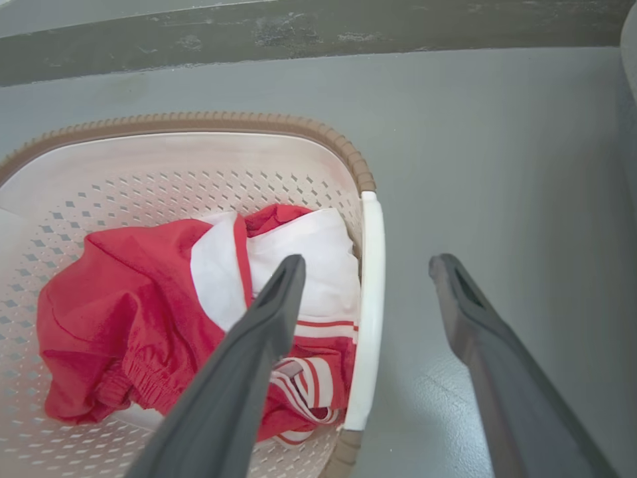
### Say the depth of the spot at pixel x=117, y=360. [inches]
10.6 in

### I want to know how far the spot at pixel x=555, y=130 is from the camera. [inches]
12.6 in

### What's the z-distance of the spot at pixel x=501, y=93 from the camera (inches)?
13.5 in

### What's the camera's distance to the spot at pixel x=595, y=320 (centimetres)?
24.7 cm

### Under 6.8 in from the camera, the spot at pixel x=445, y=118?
nope

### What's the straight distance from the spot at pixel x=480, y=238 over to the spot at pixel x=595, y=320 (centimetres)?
11.7 cm

